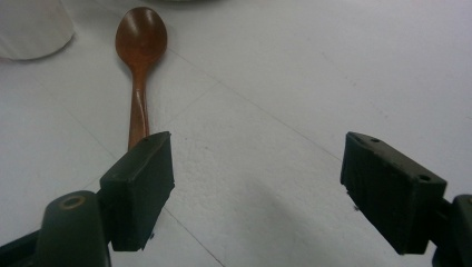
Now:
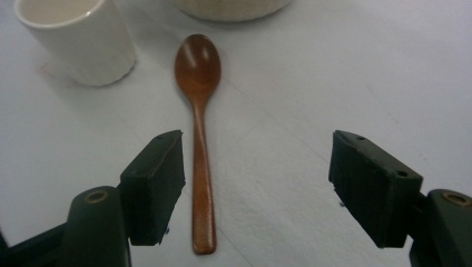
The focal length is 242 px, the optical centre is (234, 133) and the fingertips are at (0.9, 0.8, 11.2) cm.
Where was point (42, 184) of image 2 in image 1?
out of view
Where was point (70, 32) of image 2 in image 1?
out of view
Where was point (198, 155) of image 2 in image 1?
[136, 120]
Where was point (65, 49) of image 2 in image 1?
out of view
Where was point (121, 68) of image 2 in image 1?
[55, 41]
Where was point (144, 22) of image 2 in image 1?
[87, 3]
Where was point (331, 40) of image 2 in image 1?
[283, 16]
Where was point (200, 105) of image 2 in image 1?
[143, 74]
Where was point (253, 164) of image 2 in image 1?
[201, 130]
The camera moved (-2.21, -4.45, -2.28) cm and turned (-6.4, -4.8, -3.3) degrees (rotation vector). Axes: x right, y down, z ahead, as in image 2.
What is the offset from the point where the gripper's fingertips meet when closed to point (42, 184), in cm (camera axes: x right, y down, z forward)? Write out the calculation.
Same point in image 1: out of view, so can't triangulate
Depth ~ 18.0 cm
Right of the camera = (x - centre x) * depth / focal length = (42 - 234) * 18.0 / 242 = -14.3 cm
Down from the camera = (y - centre y) * depth / focal length = (184 - 133) * 18.0 / 242 = 3.8 cm
From the fingertips = (right, down, depth) - fingertips = (-14.3, 3.8, 18.0) - (0.9, 0.8, 11.2) = (-15.2, 3.0, 6.8) cm
Between the fingers? no
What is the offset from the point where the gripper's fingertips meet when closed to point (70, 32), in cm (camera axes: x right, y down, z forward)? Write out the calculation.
Same point in image 1: out of view, so can't triangulate
Depth ~ 16.4 cm
Right of the camera = (x - centre x) * depth / focal length = (70 - 234) * 16.4 / 242 = -11.1 cm
Down from the camera = (y - centre y) * depth / focal length = (32 - 133) * 16.4 / 242 = -6.8 cm
From the fingertips = (right, down, depth) - fingertips = (-11.1, -6.8, 16.4) - (0.9, 0.8, 11.2) = (-12.0, -7.6, 5.2) cm
Between the fingers? no
